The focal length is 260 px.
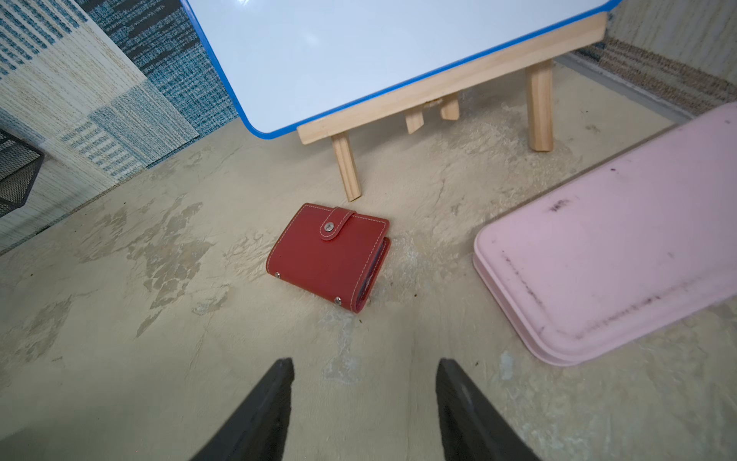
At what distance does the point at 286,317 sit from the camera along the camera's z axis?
0.237 m

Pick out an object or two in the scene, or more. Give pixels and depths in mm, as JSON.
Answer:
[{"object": "red wallet", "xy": [329, 256], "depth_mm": 233}]

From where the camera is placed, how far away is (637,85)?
11.38 inches

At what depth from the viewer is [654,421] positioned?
13.4 cm

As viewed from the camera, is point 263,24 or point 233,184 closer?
point 263,24

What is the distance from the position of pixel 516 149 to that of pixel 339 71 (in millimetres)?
176

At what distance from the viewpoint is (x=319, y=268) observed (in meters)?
0.229

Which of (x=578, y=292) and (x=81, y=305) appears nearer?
(x=578, y=292)

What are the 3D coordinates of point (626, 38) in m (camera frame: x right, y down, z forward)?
(0.288, -0.194, 0.283)

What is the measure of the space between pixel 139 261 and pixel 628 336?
506 mm

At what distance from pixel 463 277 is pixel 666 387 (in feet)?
0.378

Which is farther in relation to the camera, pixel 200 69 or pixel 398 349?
pixel 200 69

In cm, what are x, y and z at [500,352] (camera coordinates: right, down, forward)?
(9.0, 7.7, 17.1)

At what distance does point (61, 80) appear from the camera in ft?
1.379

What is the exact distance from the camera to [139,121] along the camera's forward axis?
1.597 ft

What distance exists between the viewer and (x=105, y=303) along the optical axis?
337 mm

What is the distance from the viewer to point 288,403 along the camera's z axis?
91 millimetres

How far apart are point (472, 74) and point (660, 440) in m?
0.222
